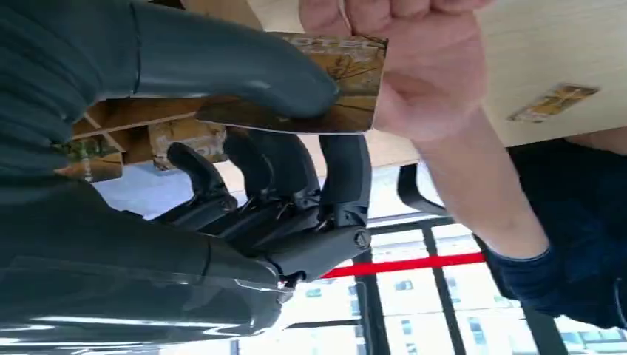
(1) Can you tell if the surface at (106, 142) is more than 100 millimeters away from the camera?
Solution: yes
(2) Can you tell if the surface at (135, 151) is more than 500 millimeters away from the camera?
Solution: no
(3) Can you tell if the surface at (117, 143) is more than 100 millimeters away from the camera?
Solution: yes
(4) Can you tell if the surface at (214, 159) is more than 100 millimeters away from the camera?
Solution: yes
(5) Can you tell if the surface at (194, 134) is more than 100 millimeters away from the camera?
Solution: yes
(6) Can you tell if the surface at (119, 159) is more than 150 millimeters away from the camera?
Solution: yes
